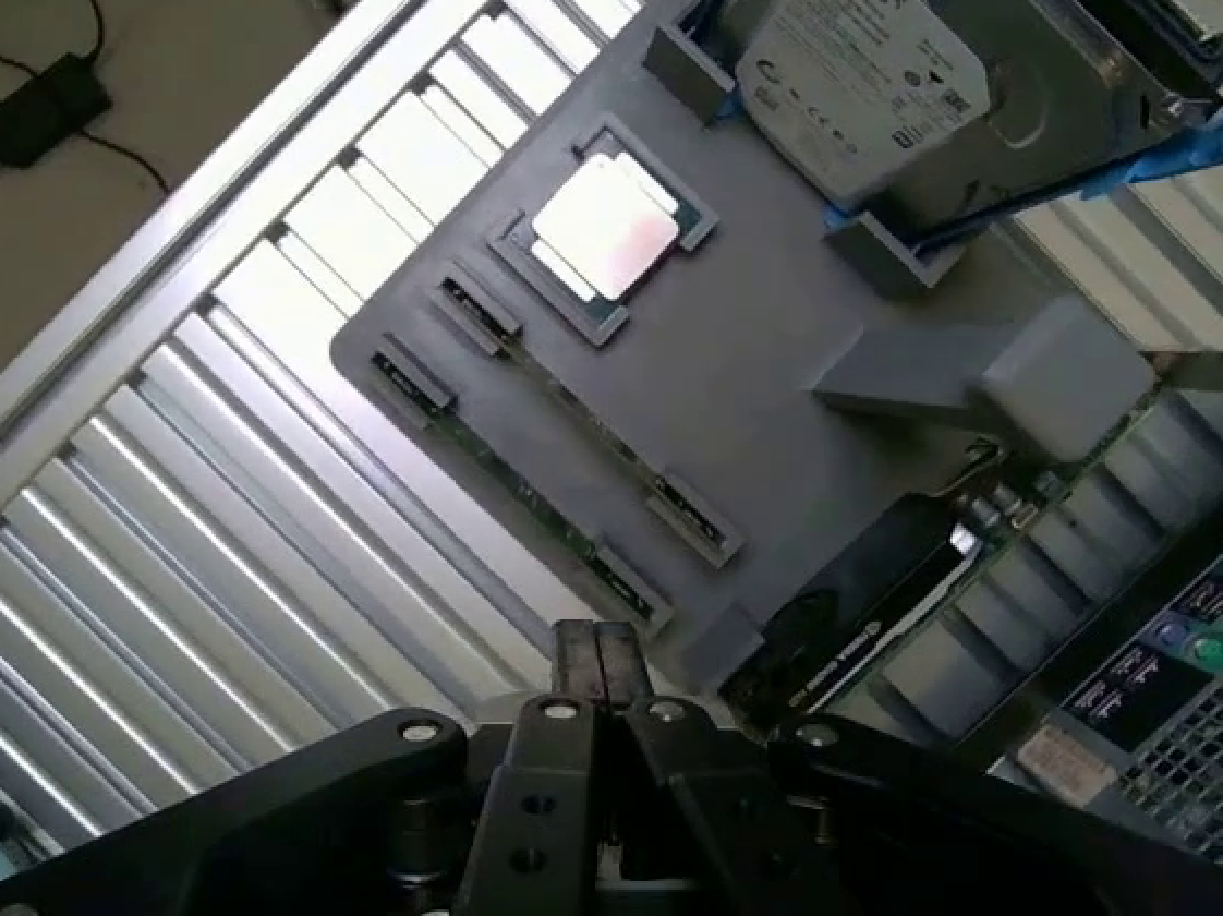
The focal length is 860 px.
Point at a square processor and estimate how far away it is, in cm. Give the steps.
Location: (609, 223)
Edge pixels: (559, 276), (650, 180)
Apparent size = √((650 - 559)² + (276 - 180)²) = 132 px
True size ≈ 4.8 cm
Depth = focal length × true size / apparent size = 860 × 4.8 / 132 = 31.3 cm
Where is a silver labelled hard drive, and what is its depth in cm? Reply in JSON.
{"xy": [934, 81], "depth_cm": 21.6}
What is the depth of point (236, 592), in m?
0.337
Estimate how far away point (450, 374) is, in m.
0.325
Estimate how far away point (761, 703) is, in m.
0.265
